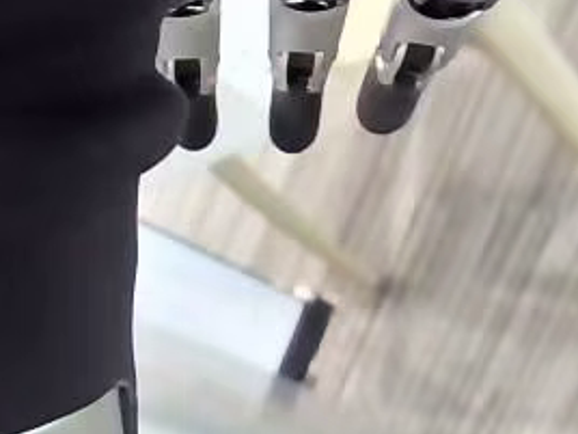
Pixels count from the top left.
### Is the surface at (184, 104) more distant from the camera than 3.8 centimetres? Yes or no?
Yes

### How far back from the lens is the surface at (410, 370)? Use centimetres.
77 centimetres

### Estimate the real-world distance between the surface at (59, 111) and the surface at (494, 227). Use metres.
0.76 metres

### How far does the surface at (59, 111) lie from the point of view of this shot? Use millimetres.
50 millimetres

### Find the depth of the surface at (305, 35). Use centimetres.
15 centimetres

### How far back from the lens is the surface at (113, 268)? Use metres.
0.06 metres

